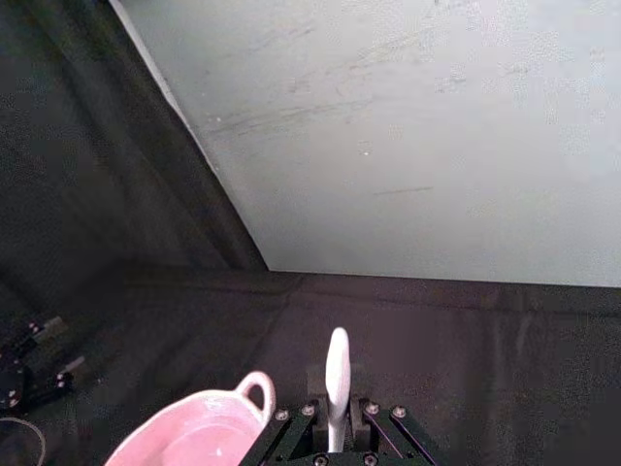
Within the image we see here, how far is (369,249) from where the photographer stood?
2.917 feet

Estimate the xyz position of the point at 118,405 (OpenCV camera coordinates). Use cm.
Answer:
(-24.2, 21.8, 48.0)

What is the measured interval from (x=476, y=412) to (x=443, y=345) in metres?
0.070

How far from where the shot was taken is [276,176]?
878 mm

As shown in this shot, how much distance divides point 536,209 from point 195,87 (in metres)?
0.716

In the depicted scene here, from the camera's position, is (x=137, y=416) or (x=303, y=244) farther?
(x=303, y=244)

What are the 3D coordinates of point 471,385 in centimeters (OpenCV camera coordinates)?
(14.0, 13.2, 33.0)

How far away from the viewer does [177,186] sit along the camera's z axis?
0.930m

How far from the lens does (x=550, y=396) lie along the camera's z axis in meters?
0.299

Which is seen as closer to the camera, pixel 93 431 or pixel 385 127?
pixel 93 431

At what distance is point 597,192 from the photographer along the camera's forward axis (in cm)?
59.0

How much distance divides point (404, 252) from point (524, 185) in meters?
0.287

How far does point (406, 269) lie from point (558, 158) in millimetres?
385

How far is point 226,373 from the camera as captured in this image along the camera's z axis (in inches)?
17.87

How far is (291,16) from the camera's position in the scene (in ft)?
2.088

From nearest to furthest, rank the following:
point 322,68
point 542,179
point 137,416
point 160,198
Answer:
point 137,416, point 542,179, point 322,68, point 160,198

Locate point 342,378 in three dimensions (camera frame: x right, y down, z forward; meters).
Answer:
(0.012, 0.055, 0.145)

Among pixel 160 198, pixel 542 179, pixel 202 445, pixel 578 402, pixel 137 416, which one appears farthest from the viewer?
pixel 160 198

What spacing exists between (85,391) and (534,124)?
2.479 feet

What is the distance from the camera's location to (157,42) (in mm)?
797

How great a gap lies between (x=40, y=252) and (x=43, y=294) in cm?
9.1

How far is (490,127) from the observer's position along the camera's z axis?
1.978 ft
